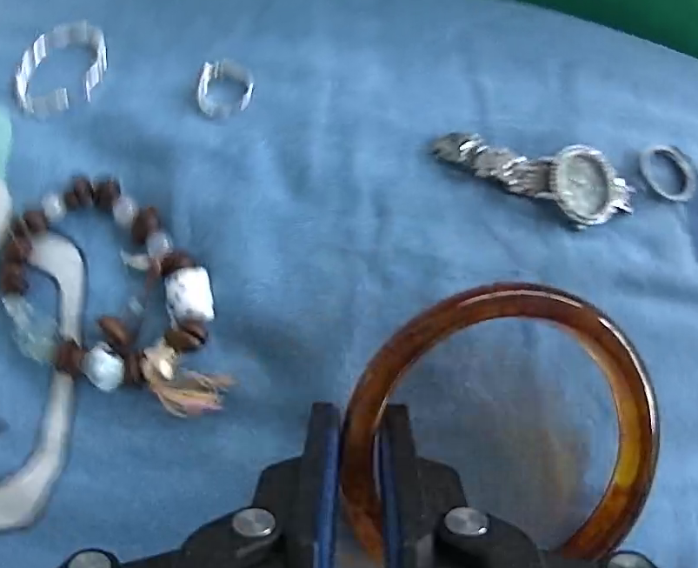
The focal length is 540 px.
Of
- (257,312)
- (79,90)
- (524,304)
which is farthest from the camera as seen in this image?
(79,90)

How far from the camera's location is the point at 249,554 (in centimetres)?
7.2

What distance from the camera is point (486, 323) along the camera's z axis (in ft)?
0.446

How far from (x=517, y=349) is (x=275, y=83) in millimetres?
112

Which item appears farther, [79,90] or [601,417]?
[79,90]

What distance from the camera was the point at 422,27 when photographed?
6.94 inches

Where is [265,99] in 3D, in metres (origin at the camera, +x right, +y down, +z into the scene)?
(-0.027, -0.059, 0.164)

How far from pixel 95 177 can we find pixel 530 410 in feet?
0.476

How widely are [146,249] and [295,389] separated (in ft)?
0.189

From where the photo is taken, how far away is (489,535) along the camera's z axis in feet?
0.243

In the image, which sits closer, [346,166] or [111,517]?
[111,517]

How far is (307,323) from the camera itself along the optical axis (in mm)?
138

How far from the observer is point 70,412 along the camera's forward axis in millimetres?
130

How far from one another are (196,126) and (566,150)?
0.379ft

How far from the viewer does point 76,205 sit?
15.1 cm

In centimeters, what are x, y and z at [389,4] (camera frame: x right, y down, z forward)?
(1.5, -10.5, 18.1)

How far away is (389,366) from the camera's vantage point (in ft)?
0.372
